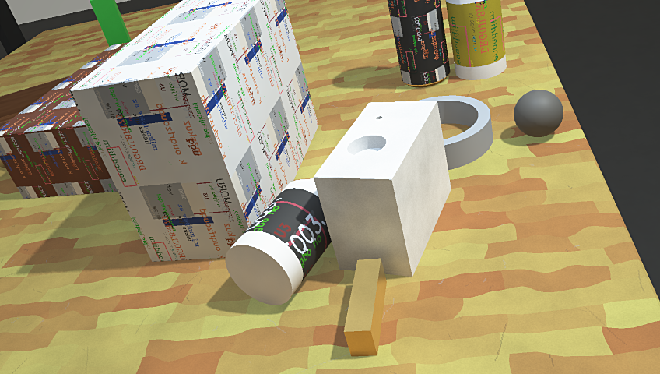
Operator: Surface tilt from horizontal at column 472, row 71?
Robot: 90°.
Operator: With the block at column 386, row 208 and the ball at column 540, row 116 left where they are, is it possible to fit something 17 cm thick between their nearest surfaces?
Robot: No.
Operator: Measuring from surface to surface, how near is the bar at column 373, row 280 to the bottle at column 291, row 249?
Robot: 3 cm.
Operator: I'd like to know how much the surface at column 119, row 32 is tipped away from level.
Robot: 90°.
